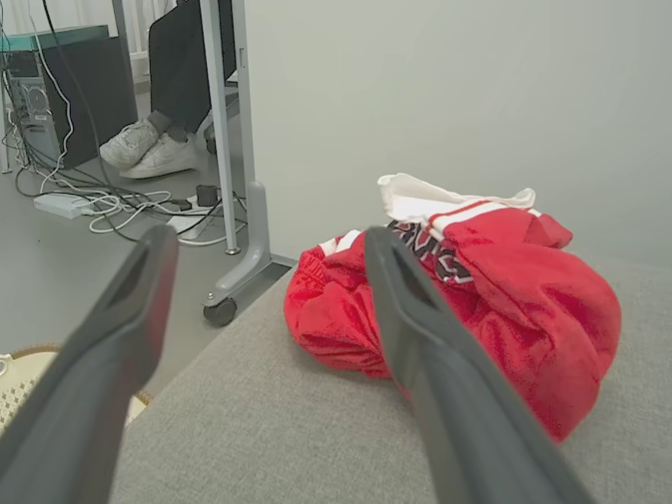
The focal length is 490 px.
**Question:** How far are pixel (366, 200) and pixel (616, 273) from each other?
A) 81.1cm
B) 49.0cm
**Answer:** B) 49.0cm

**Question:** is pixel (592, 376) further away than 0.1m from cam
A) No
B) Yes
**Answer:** B) Yes

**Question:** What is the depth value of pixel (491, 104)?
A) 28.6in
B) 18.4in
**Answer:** A) 28.6in

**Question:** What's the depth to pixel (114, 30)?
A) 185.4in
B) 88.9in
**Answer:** B) 88.9in

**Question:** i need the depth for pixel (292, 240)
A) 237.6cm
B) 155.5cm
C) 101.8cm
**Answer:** C) 101.8cm

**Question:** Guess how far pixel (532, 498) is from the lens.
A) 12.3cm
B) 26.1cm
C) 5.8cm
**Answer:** C) 5.8cm

